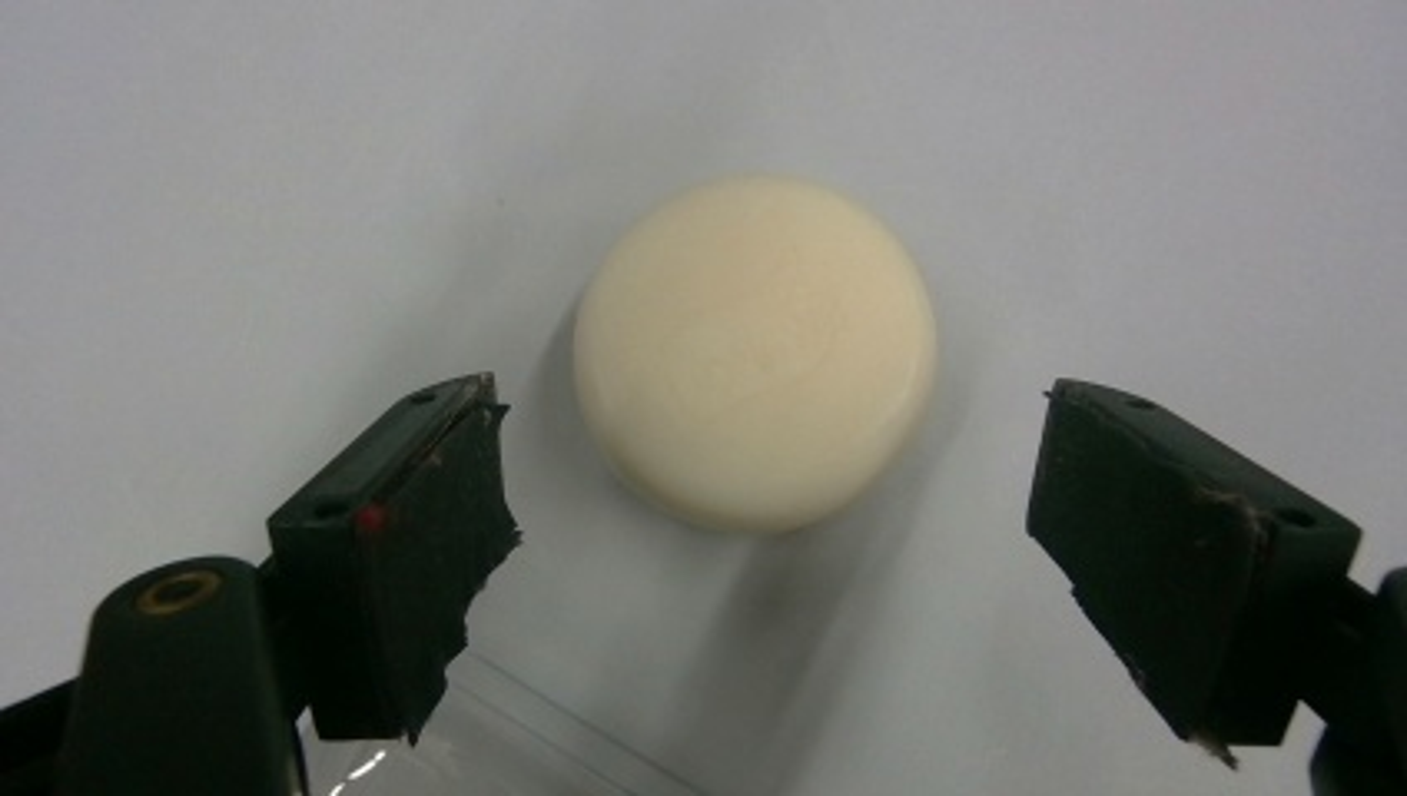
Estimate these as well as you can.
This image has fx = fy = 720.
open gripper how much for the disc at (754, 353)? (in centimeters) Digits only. 6
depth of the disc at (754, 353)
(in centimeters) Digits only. 12
